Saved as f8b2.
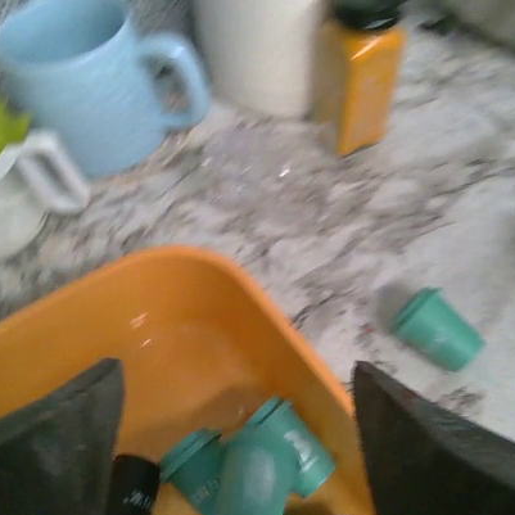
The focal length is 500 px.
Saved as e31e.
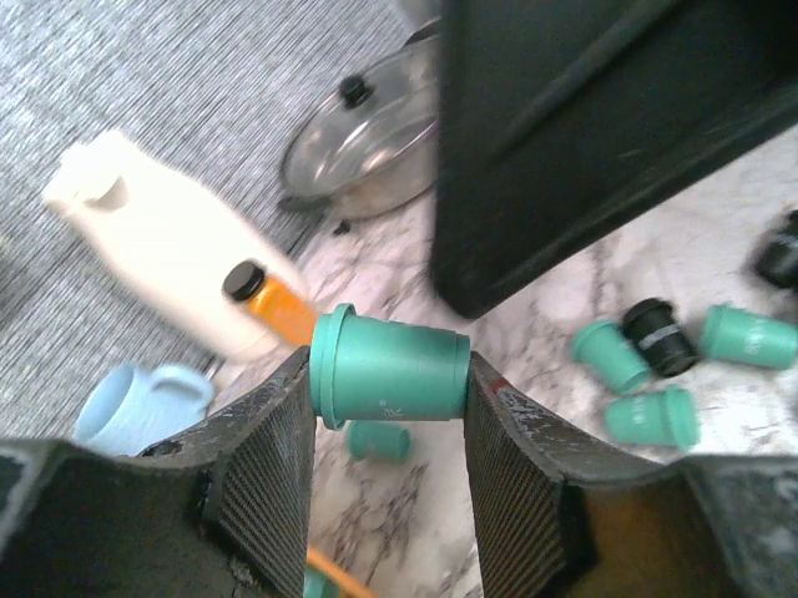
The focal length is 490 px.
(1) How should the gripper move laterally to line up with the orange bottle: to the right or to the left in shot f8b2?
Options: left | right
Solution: right
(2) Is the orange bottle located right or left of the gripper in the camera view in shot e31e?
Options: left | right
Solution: left
